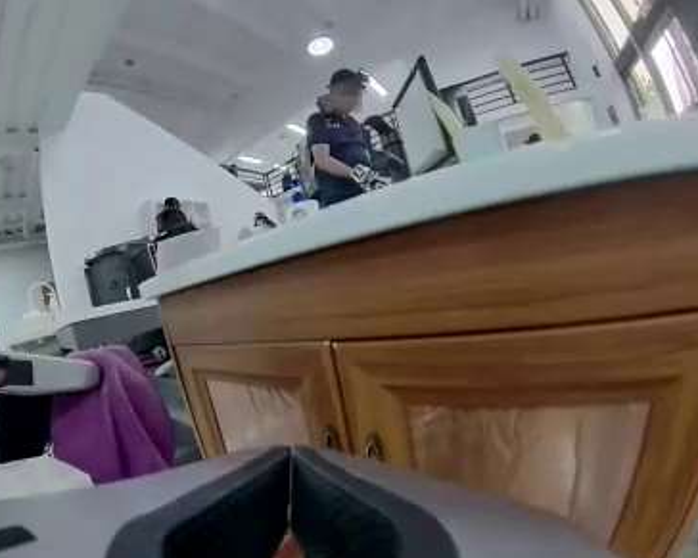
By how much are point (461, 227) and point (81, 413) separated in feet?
1.041

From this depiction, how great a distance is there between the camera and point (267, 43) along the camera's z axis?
16.807 feet

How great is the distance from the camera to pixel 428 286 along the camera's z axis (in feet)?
0.626

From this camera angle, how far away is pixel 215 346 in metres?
0.309

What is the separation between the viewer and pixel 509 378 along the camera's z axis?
17.4cm

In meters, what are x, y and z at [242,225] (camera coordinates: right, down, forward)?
(-1.810, -0.958, 4.744)

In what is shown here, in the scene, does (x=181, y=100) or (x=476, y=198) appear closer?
(x=476, y=198)

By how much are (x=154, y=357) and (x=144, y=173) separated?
2918 millimetres

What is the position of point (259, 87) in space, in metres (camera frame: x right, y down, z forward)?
(-1.991, -4.764, 6.244)

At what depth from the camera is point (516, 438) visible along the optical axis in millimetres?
178

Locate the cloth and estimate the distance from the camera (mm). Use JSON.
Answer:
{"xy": [116, 413], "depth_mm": 177}

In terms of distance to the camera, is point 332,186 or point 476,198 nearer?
point 476,198

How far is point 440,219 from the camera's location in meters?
0.179

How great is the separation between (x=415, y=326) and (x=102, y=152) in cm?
428.8

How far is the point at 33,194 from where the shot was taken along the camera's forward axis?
2638 mm

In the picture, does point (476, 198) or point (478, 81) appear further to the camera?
point (478, 81)

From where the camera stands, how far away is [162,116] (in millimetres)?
5617

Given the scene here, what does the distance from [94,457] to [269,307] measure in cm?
20.5
